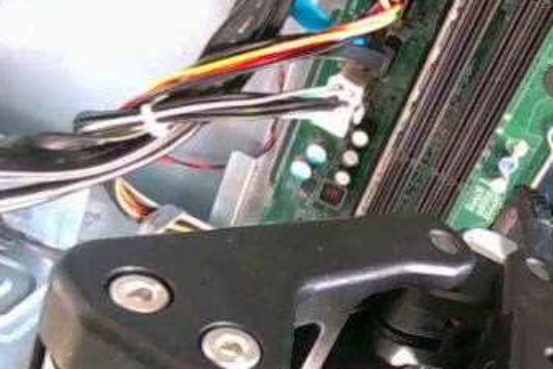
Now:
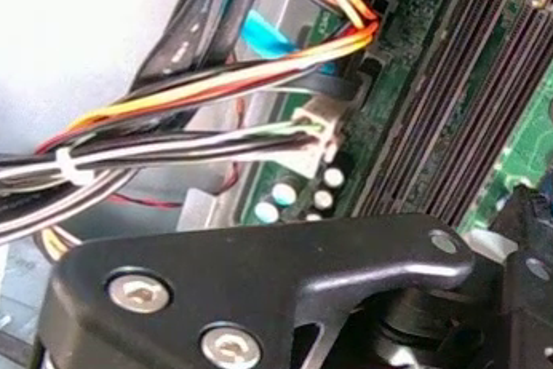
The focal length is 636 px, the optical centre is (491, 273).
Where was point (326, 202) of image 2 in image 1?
[353, 160]
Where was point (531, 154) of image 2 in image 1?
[528, 119]
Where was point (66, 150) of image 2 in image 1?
[149, 106]
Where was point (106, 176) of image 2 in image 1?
[177, 129]
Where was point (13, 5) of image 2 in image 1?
out of view
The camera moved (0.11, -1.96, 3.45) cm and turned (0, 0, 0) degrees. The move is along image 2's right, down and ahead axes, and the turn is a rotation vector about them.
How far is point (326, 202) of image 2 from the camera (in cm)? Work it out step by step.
In image 1: (353, 160)
Lens distortion: small
With the camera's turn undone = (353, 160) rotated by (0, 0, 0) degrees = (353, 160)
Disparity in y = 160 − 202 = -42 px
Pixels from centre = 160 − 273 = -113 px
Depth = (focal length × move down − pixels from centre × move ahead) ÷ disparity = (636 × (-1.96) − (-113) × 3.45) ÷ (-42) = (-1246.56 − (-389.85)) ÷ (-42) = -856.71 ÷ (-42) = 20.4 cm
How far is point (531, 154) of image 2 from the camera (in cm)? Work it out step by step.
In image 1: (528, 119)
Lens distortion: small
With the camera's turn undone = (528, 119) rotated by (0, 0, 0) degrees = (528, 119)
Disparity in y = 119 − 154 = -35 px
Pixels from centre = 119 − 273 = -154 px
Depth = (focal length × move down − pixels from centre × move ahead) ÷ disparity = (636 × (-1.96) − (-154) × 3.45) ÷ (-35) = (-1246.56 − (-531.3)) ÷ (-35) = -715.26 ÷ (-35) = 20.4 cm
